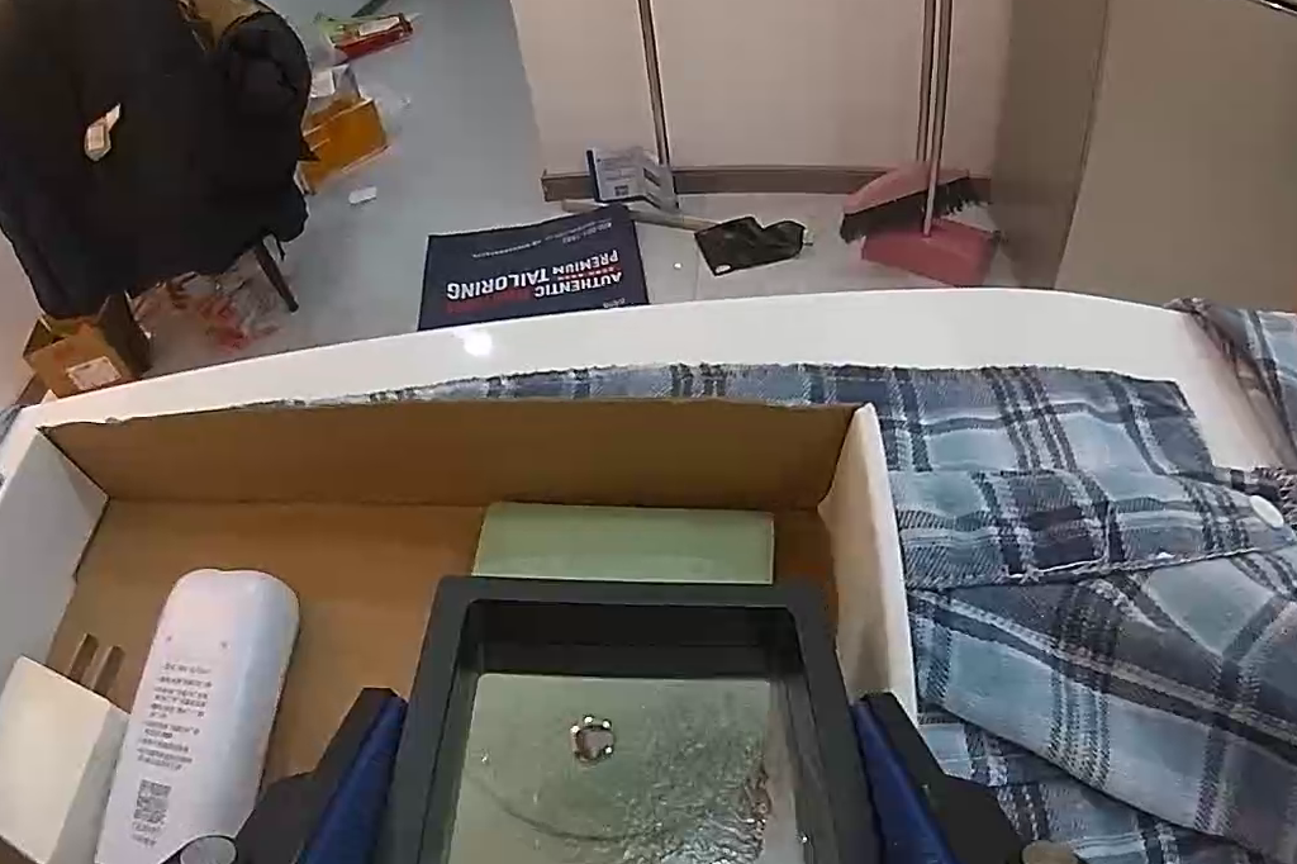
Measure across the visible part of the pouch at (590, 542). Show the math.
Actual size ~ 6.9 cm
Endpoints: (479, 539), (774, 549)
Size in the image = sqrt((774 - 479)**2 + (549 - 539)**2) = 295 px
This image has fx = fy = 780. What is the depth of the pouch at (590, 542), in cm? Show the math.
Distance from the camera = focal length * actual size / size in the image = 780 * 6.9 / 295 = 18.2 cm
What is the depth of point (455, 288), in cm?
145.2
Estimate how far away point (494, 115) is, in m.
1.94
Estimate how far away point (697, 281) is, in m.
1.38
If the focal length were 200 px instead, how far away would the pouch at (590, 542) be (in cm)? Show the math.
Distance from the camera = focal length * actual size / size in the image = 200 * 6.9 / 295 = 4.7 cm
